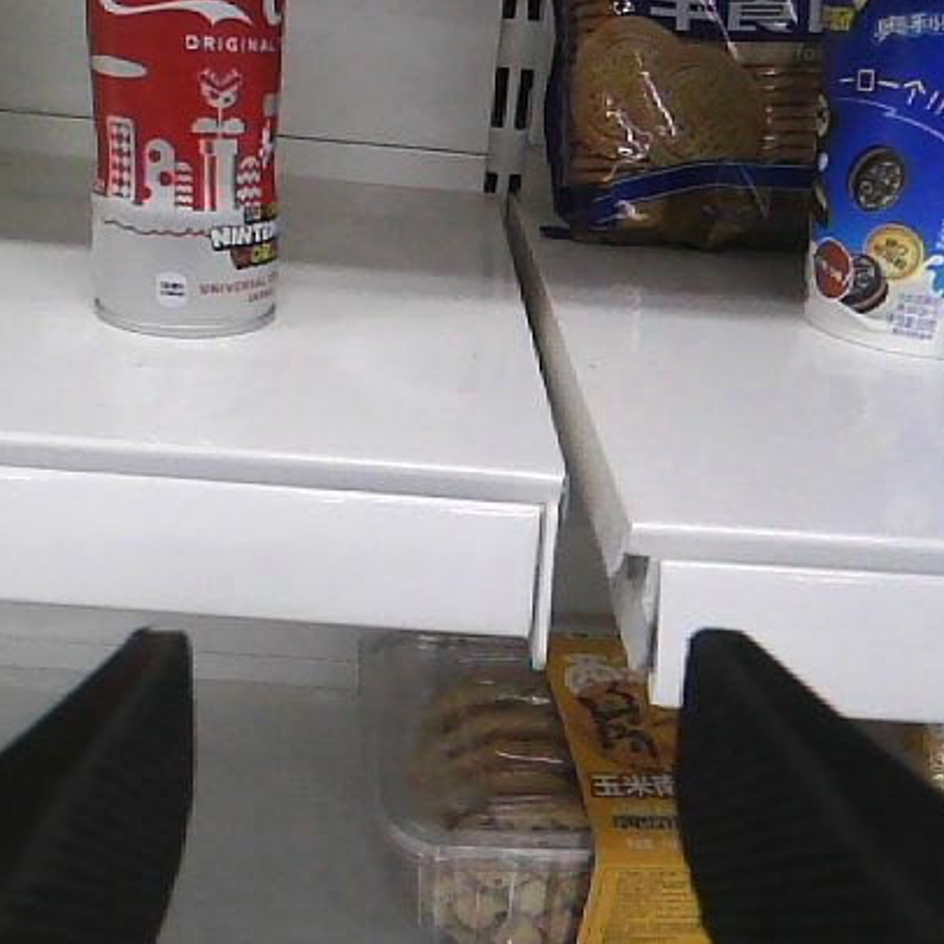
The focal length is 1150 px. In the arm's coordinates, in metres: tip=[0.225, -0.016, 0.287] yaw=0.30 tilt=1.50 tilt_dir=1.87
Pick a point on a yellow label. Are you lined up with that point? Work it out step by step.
Yellow label: at (642, 933)
Where the gripper would land, going straight down: (417, 922)
Offset right in the image ≈ 0.109 m
Offset up in the image ≈ 0.240 m
Image right, in the arm's axes = (cos(yaw), sin(yaw)) = (cos(0.30), sin(0.30)) = (0.955, 0.296)
Image up, in the arm's axes = (-sin(yaw), cos(yaw)) = (-0.296, 0.955)
Move = offset right × image right + offset up × image up = 0.109 × (0.955, 0.296) + 0.240 × (-0.296, 0.955) = (0.033, 0.261) m
Target = tip + move = (0.225, -0.016) + (0.033, 0.261) = (0.258, 0.245) m
Length of the move = √(0.033² + 0.261²) = 0.263 m
Lined up (within 0.02 m)? 0.263 ≥ 0.02, so no
